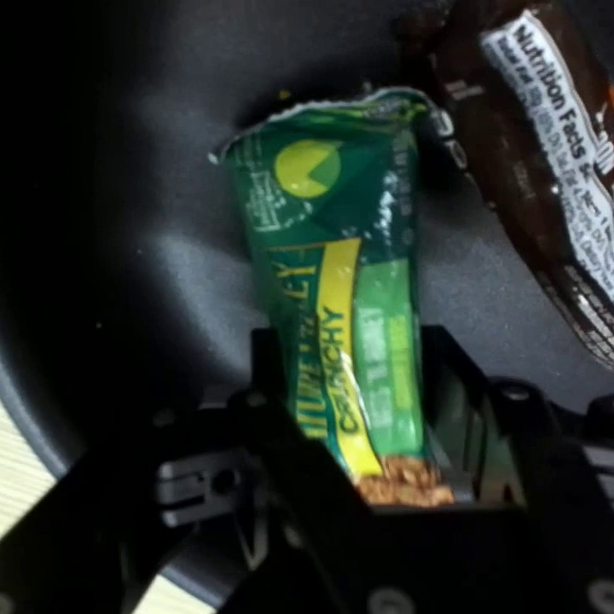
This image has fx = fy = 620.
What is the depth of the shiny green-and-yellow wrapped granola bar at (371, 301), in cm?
14.6
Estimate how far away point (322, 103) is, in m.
0.134
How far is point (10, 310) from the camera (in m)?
0.132
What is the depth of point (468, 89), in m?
0.132
